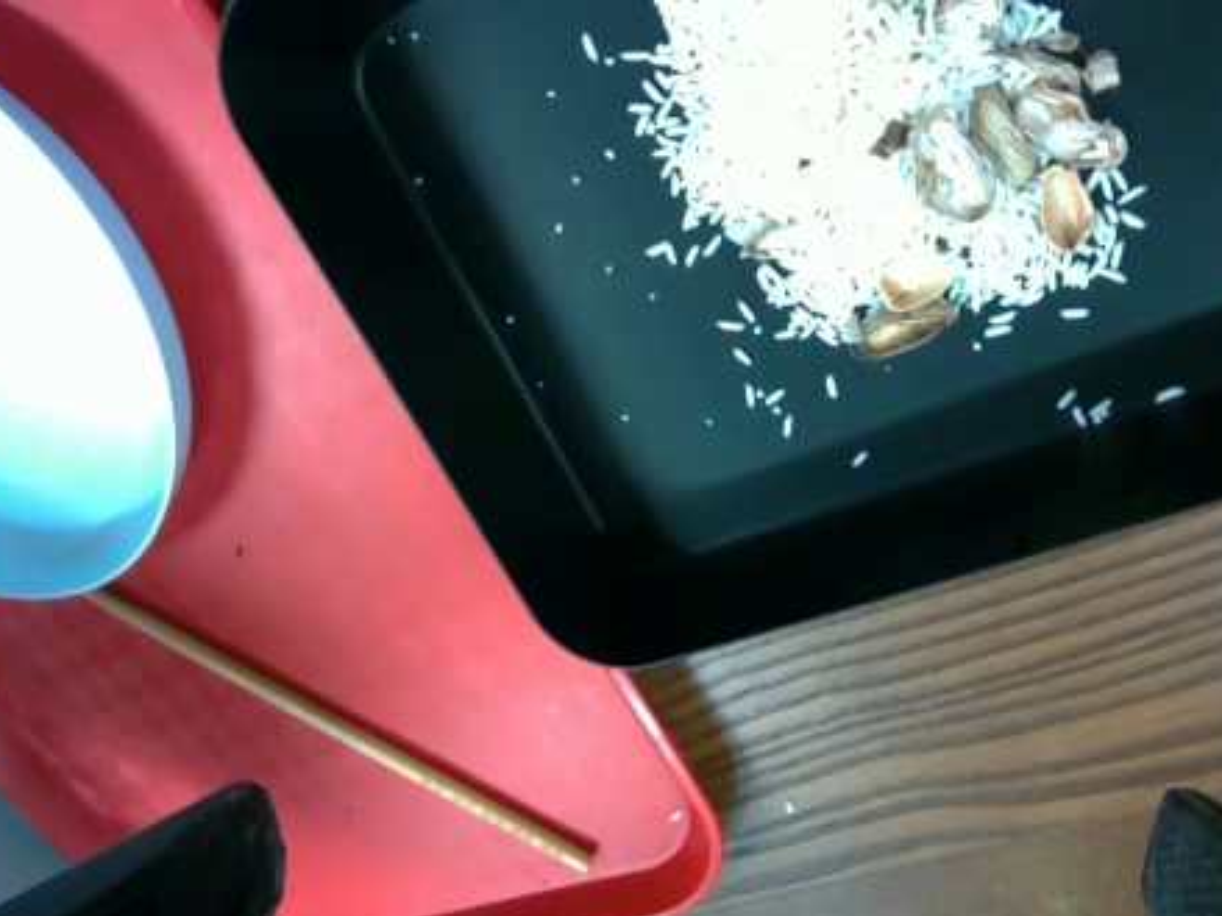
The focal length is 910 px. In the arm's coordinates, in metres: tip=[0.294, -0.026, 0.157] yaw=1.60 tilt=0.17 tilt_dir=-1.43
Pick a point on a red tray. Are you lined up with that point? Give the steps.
Red tray: at (321, 566)
Going straight down, the gripper lands at: (820, 366)
Error right in the picture ≈ -0.165 m
Error up in the picture ≈ -0.080 m
Picture right, in the arm's axes = (cos(yaw), sin(yaw)) = (cos(1.60), sin(1.60)) = (-0.029, 1.000)
Picture up, in the arm's axes = (-sin(yaw), cos(yaw)) = (-1.000, -0.029)
Move = error right × picture right + error up × picture up = -0.165 × (-0.029, 1.000) + (-0.080) × (-1.000, -0.029) = (0.085, -0.163) m
Target = tip + move = (0.294, -0.026) + (0.085, -0.163) = (0.379, -0.189) m
Distance to move = √(0.085² + (-0.163)²) = 0.184 m
Lined up (within 0.02 m)? 0.184 ≥ 0.02, so no
